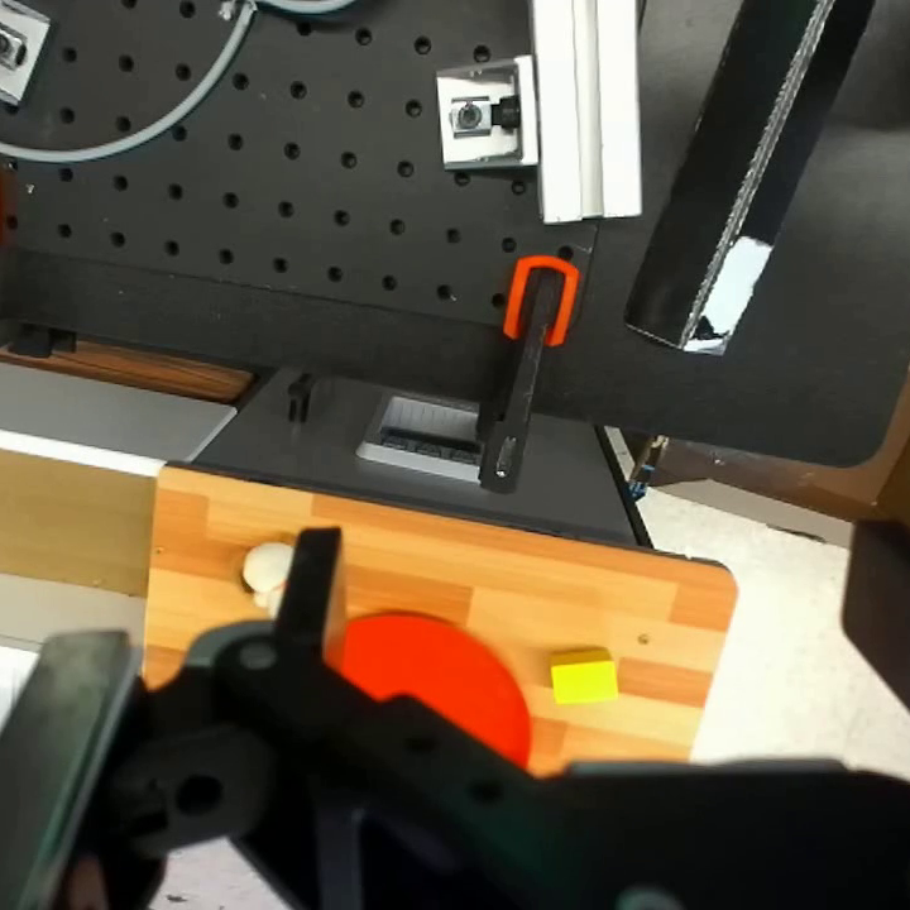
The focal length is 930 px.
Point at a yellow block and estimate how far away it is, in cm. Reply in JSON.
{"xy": [579, 667], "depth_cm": 60.4}
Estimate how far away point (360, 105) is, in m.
0.403
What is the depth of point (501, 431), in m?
0.401
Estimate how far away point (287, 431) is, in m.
0.729
